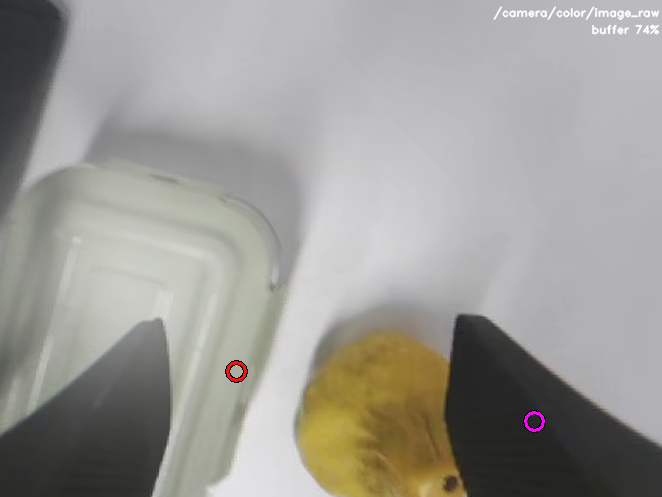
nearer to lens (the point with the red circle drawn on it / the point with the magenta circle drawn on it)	point with the magenta circle drawn on it
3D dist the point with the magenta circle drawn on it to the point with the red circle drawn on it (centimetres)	16.8
